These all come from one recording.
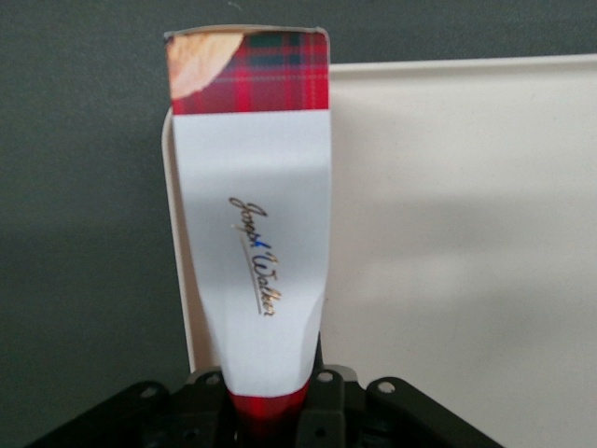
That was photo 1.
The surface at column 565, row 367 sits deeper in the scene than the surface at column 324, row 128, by 13 cm.
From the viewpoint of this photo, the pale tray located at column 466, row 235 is 20 cm away.
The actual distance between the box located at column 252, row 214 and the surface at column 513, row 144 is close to 16 cm.
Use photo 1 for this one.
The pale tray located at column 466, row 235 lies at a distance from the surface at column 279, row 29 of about 16 cm.
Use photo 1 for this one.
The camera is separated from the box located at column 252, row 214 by 9 cm.
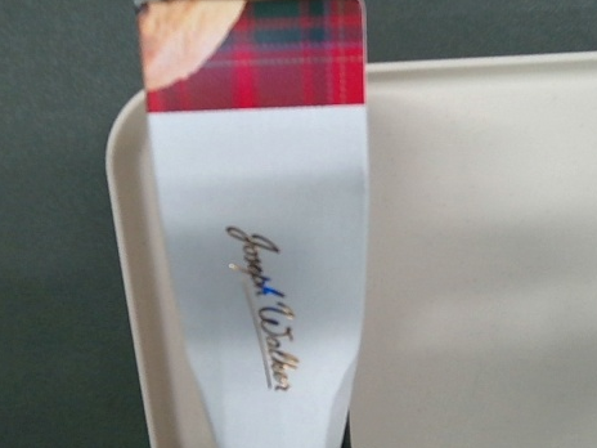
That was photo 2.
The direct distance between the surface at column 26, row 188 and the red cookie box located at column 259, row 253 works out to 17 cm.
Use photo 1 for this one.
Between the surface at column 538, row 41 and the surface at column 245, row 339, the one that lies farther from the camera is the surface at column 538, row 41.
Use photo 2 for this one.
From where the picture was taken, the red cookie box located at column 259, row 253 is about 9 cm away.
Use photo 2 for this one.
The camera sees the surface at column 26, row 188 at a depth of 22 cm.
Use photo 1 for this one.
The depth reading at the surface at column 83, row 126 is 18 cm.
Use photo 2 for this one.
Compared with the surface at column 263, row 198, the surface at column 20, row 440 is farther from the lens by 14 cm.
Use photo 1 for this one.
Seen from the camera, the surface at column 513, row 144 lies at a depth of 19 cm.
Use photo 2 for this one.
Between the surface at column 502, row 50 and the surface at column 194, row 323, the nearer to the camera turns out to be the surface at column 194, row 323.
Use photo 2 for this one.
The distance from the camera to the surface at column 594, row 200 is 21 cm.
